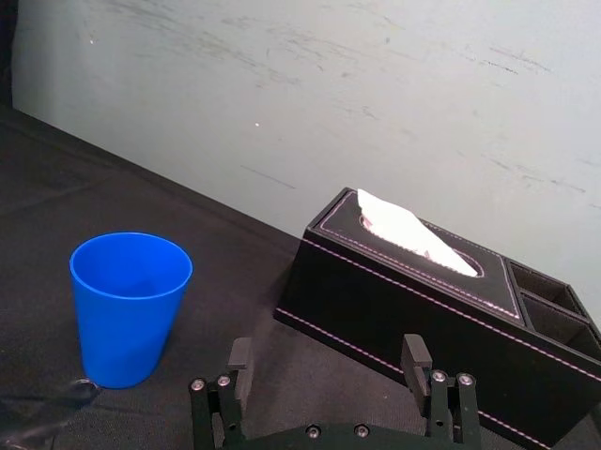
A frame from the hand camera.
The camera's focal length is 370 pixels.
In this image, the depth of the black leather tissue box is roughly 0.255 metres.
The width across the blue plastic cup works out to 0.054 metres.
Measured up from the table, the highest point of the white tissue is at 0.112 metres.
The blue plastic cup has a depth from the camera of 0.246 metres.
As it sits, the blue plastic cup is 0.083 metres tall.
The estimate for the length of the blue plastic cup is 0.092 metres.
